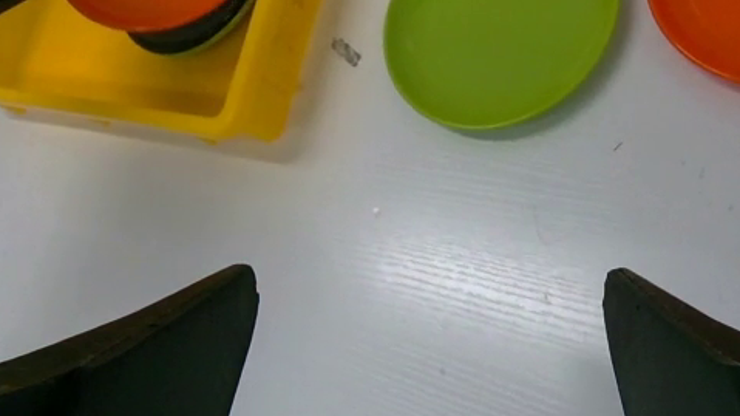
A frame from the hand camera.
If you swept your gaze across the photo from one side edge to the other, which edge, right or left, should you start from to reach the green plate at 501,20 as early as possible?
right
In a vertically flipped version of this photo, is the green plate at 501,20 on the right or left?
right
